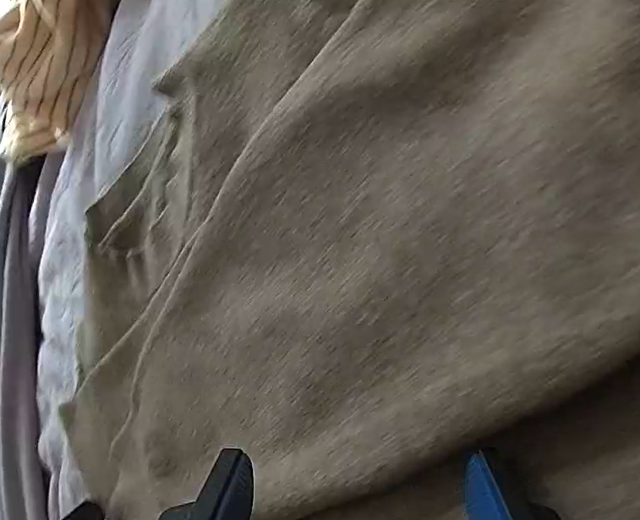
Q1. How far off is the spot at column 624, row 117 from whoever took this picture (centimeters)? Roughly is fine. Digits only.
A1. 9

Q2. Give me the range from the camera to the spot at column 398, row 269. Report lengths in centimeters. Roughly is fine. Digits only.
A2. 14

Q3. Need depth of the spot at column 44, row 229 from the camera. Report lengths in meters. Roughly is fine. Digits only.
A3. 0.61

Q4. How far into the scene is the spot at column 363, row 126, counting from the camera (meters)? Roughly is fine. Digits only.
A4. 0.15

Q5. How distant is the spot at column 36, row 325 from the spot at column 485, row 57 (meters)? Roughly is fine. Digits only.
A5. 0.68

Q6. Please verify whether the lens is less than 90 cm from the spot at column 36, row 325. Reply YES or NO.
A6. YES

